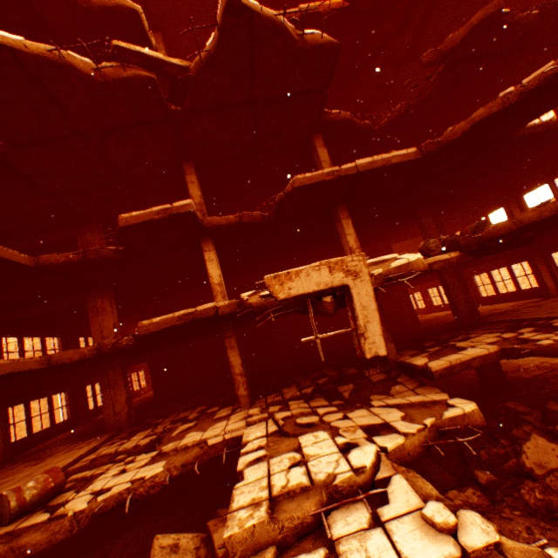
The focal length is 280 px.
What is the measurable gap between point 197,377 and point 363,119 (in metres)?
17.2

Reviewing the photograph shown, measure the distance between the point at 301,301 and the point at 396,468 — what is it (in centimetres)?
282

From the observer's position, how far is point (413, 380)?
8094 millimetres

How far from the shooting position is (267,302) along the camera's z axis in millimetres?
5824

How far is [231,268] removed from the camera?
47.9 feet

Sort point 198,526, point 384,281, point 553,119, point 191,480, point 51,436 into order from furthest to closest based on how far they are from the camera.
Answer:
point 51,436 > point 191,480 > point 553,119 > point 198,526 > point 384,281

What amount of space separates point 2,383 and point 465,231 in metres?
15.6

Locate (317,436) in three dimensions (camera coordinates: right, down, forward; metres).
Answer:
(0.69, 2.79, 4.94)

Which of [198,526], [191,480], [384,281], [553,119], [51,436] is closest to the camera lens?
[384,281]

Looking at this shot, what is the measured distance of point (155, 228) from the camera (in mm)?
8312

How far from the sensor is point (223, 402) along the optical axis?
35.4 ft

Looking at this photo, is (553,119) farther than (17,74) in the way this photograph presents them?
Yes

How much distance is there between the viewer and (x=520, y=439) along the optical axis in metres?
7.11

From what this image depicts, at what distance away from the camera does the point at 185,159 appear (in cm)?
1018

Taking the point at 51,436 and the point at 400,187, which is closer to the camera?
the point at 400,187

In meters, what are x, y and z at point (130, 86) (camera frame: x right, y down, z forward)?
(-3.72, -4.81, 6.98)

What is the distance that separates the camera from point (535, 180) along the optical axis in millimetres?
12734

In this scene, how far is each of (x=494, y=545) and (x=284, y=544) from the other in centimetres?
203

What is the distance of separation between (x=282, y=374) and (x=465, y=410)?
810 cm

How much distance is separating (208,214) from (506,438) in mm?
14334

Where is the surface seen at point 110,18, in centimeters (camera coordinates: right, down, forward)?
(-450, -695, 745)

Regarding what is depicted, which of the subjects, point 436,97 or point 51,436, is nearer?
point 436,97

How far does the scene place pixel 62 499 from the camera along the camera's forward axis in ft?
17.8
